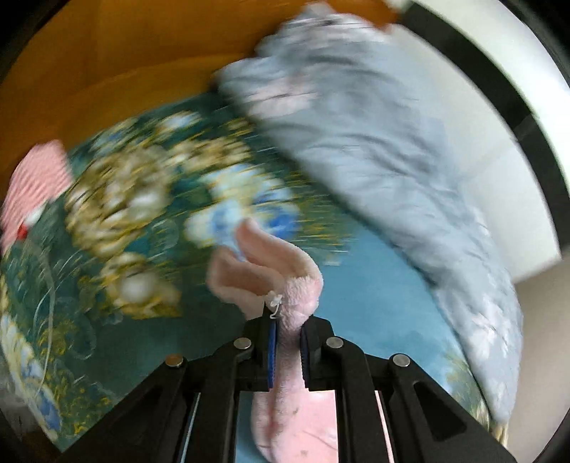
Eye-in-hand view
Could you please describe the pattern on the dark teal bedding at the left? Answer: A large floral print
How far off is the pale blue-grey floral quilt located at (374, 142) from the surface at (282, 307)? Answer: I get 49.2 cm.
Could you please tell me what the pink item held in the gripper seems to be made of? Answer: It seems to be made of soft fabric.
The pale blue-grey floral quilt located at (374, 142) further away than the surface at (339, 348)? (yes/no) Answer: yes
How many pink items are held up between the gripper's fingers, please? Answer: There is one pink item held between the fingers.
Estimate the distance from the camera to the surface at (405, 145). Answer: About 45.9 cm.
As seen in the photo, which lies farther from the camera: the surface at (376, 354) or the surface at (282, 307)? Answer: The surface at (376, 354) is farther.
